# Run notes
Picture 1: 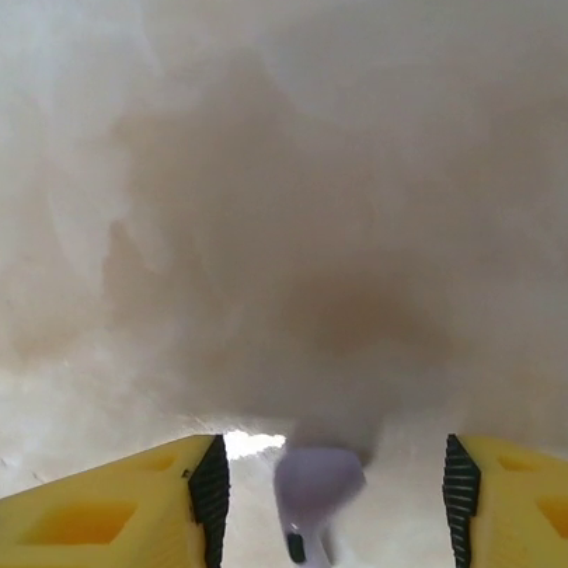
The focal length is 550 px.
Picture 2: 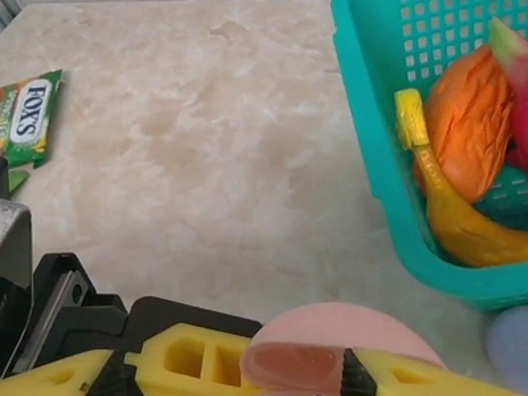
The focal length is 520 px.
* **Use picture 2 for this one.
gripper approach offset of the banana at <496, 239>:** 18 cm
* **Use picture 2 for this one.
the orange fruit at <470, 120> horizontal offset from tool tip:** Right 15 cm
